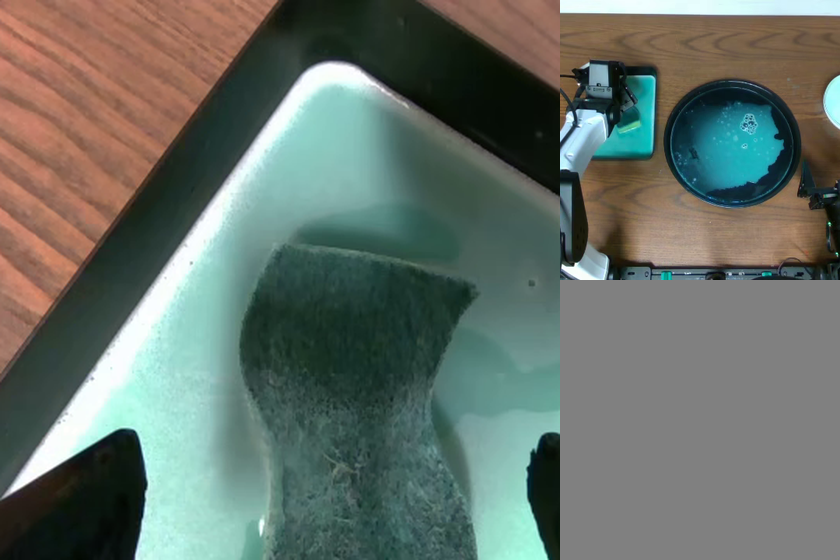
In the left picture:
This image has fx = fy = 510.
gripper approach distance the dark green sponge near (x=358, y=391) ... 1.5 inches.
